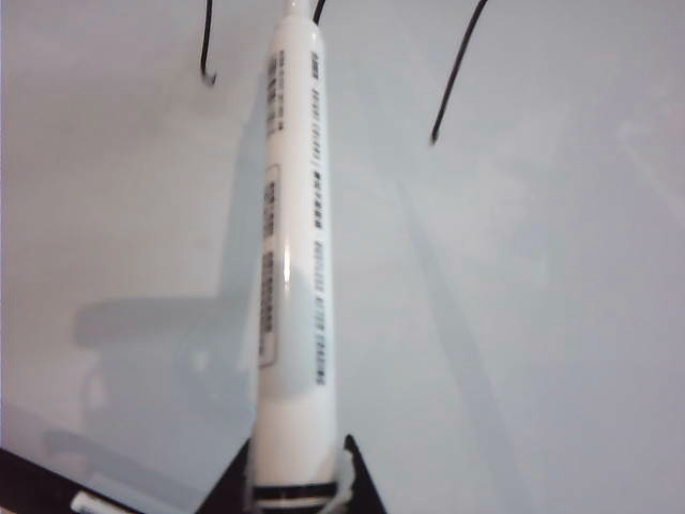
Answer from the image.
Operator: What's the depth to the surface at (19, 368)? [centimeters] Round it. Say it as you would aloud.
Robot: Thirty-three centimetres.
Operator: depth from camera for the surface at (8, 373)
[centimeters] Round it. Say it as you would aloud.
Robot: Thirty-four centimetres.
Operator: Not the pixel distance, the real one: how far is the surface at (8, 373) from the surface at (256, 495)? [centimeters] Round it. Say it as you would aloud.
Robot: Thirty-four centimetres.
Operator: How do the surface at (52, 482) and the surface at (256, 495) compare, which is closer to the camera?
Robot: The surface at (256, 495).
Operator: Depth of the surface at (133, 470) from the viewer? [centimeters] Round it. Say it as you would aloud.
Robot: Thirty-six centimetres.
